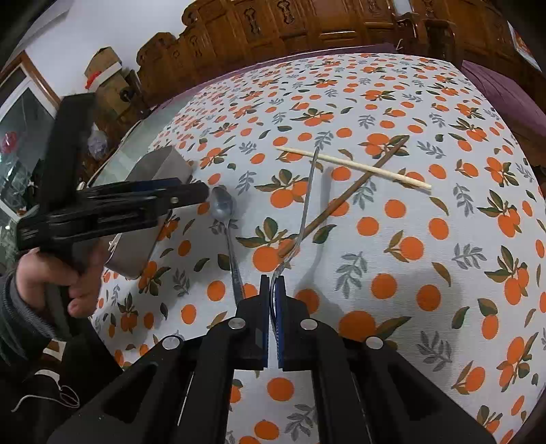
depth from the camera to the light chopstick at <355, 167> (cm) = 20.3
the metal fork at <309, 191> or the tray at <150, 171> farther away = tray
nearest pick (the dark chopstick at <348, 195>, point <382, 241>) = point <382, 241>
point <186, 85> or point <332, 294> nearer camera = point <332, 294>
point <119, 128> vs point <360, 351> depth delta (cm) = 129.9
